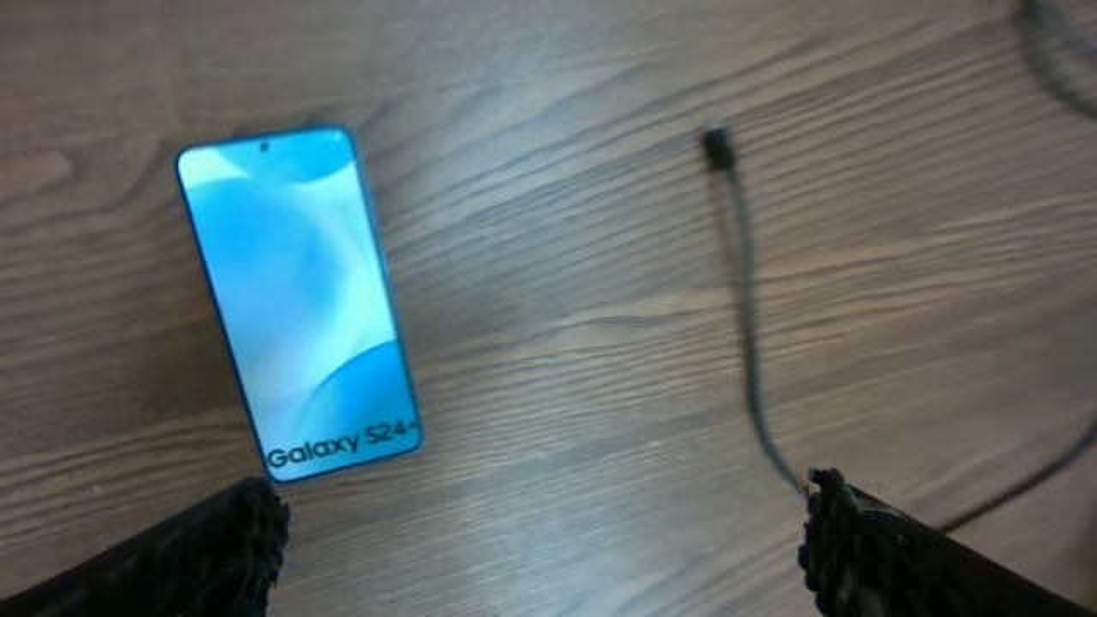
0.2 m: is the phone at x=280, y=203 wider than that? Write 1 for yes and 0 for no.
0
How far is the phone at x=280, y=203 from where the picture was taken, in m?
0.244 m.
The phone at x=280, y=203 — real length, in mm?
156 mm.
